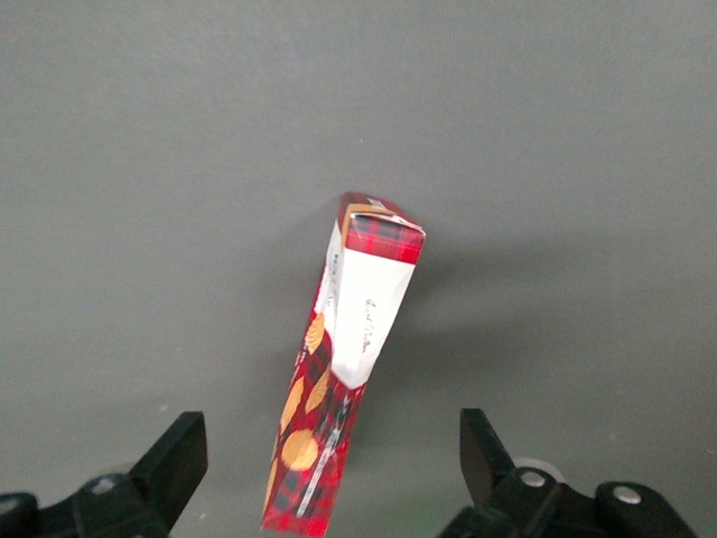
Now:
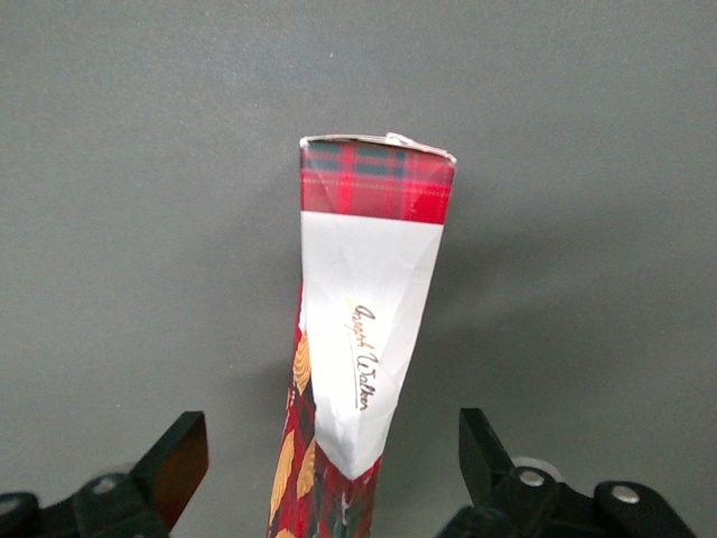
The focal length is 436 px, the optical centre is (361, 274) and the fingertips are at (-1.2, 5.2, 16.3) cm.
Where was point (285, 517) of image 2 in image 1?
[296, 425]
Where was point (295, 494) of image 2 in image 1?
[303, 412]
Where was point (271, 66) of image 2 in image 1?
[319, 144]
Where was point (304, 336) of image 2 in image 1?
[319, 315]
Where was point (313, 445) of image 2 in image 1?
[325, 376]
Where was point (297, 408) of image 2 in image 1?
[307, 362]
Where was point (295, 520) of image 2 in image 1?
[306, 423]
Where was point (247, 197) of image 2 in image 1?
[291, 222]
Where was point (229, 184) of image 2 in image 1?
[277, 214]
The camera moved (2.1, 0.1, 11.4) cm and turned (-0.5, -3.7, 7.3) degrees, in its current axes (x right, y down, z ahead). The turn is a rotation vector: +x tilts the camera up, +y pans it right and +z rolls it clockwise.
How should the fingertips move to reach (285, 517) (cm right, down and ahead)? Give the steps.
Match in image 1: (296, 425)
Lens distortion: small
Without the rotation = (296, 425) rotated by (0.5, 3.7, -7.3) degrees = (344, 425)
Shift in y = 425 - 517 = -92 px
Pixels from centre = 425 - 274 = 151 px
Depth = (focal length * move down - pixels from centre * move ahead) / shift = (436 * 0.1 - 151 * 11.4) / (-92) = (43.6 - 1721.4) / (-92) = -1677.8 / (-92) = 18.2 cm
Right of the camera = (x - centre x) * depth / focal length = (285 - 361) * 18.2 / 436 = -3.2 cm
Down from the camera = (y - centre y) * depth / focal length = (517 - 274) * 18.2 / 436 = 10.1 cm
From the fingertips = (right, down, depth) - fingertips = (-3.2, 10.1, 18.2) - (-1.2, 5.2, 16.3) = (-2.0, 4.9, 1.9) cm
If I closed now, would that point be between the fingertips? no
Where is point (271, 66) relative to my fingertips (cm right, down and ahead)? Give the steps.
Match in image 1: (319, 144)
Lens distortion: small
Without the rotation = (319, 144) rotated by (0.5, 3.7, -7.3) degrees = (331, 145)
Shift in y = 145 - 66 = 79 px
Pixels from centre = 145 - 274 = -129 px
Depth = (focal length * move down - pixels from centre * move ahead) / shift = (436 * 0.1 - (-129) * 11.4) / 79 = (43.6 - (-1470.6)) / 79 = 1514.2 / 79 = 19.2 cm
Right of the camera = (x - centre x) * depth / focal length = (271 - 361) * 19.2 / 436 = -4.0 cm
Down from the camera = (y - centre y) * depth / focal length = (66 - 274) * 19.2 / 436 = -9.2 cm
From the fingertips = (right, down, depth) - fingertips = (-4.0, -9.2, 19.2) - (-1.2, 5.2, 16.3) = (-2.8, -14.4, 2.9) cm
If I closed now, would that point be between the fingertips? no
